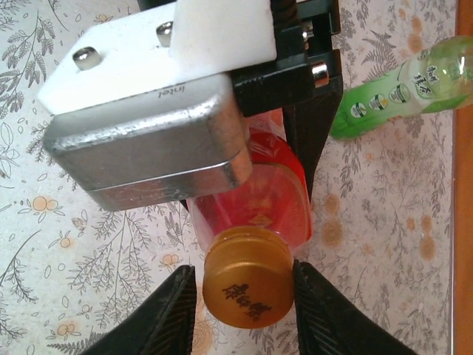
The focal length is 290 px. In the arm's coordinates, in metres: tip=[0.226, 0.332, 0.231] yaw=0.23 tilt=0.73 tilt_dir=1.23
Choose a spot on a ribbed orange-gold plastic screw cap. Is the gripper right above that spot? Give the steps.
Ribbed orange-gold plastic screw cap: pixel (248, 285)
Where the gripper would land: (243, 276)
Error right in the image ≈ -0.002 m
Error up in the image ≈ -0.001 m
Image right, in the arm's axes = (cos(yaw), sin(yaw)) = (cos(0.23), sin(0.23)) = (0.974, 0.228)
Image up, in the arm's axes = (-sin(yaw), cos(yaw)) = (-0.228, 0.974)
Move = error right * image right + error up * image up = -0.002 * (0.974, 0.228) + (-0.001) * (-0.228, 0.974) = (-0.002, -0.001) m
Goal = tip + move = (0.226, 0.332) + (-0.002, -0.001) = (0.224, 0.331) m
Length of the move = sqrt((-0.002)^2 + (-0.001)^2) = 0.002 m
Lined up (within 0.02 m)? 0.002 < 0.02, so yes
